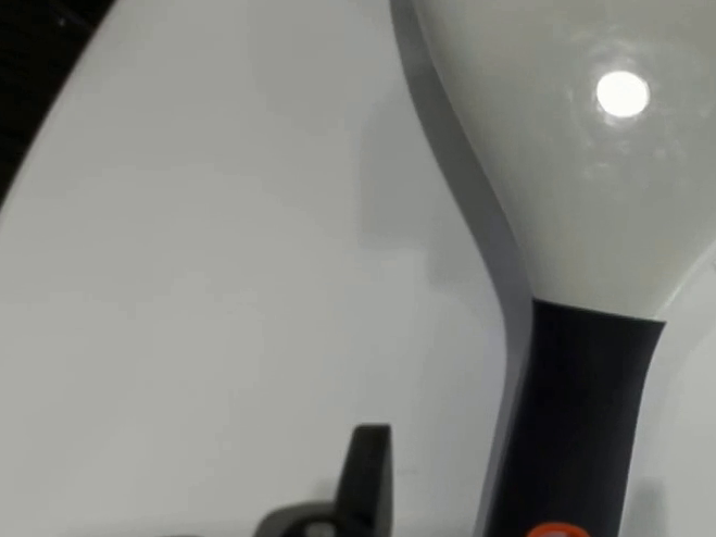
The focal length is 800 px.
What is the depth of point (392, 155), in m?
0.24
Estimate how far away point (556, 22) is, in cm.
21.7
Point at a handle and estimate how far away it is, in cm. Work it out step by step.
Location: (583, 417)
Opposite edges: (502, 456), (625, 482)
Size in pixels = √((625 − 502)² + (482 − 456)²) = 126 px
True size ≈ 3.6 cm
Distance = focal length × true size ÷ size in pixels = 800 × 3.6 ÷ 126 = 22.9 cm
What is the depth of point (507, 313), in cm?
24.3
